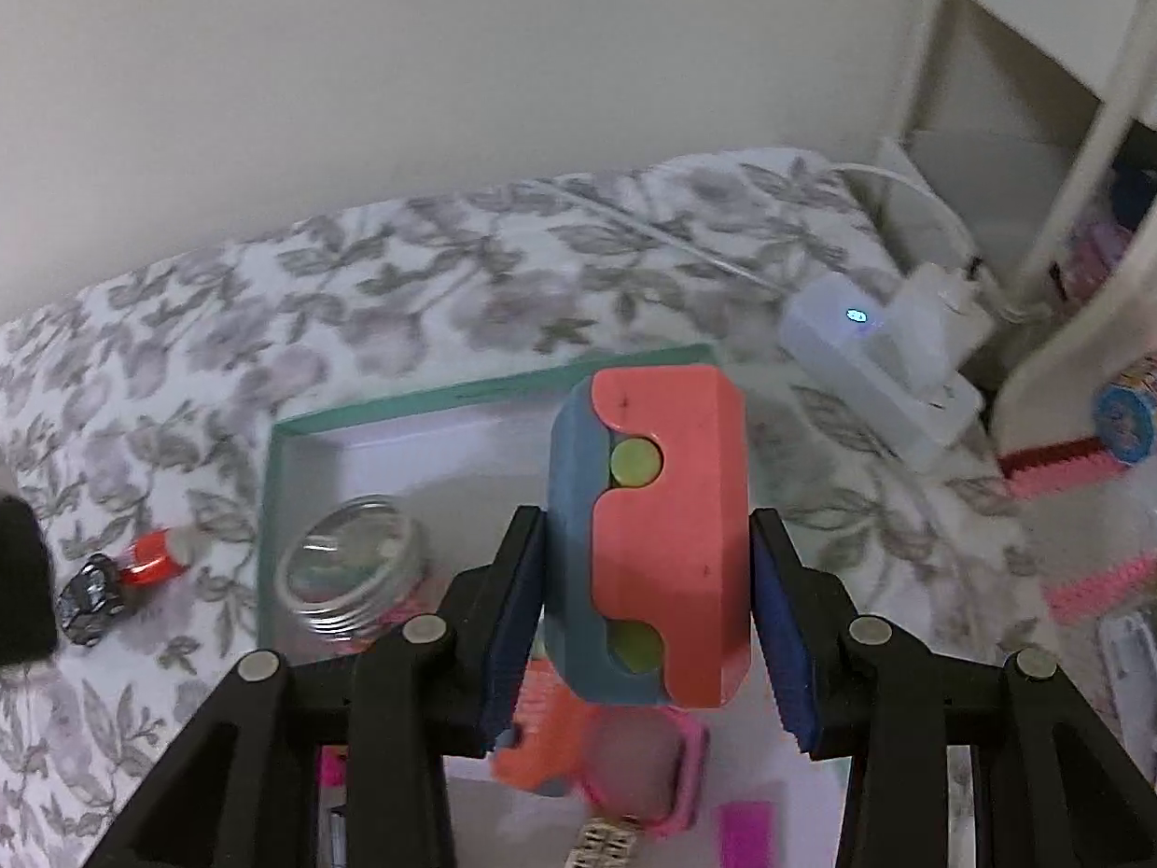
Of the orange-and-teal block toy at (648, 477) and the teal-rimmed white box at (461, 452), the one farther from the camera is the teal-rimmed white box.
A grasp on the orange-and-teal block toy at (648, 477) requires a jaw opening of about 39mm.
The range from the camera to the white charger block at (834, 329) is 287mm.
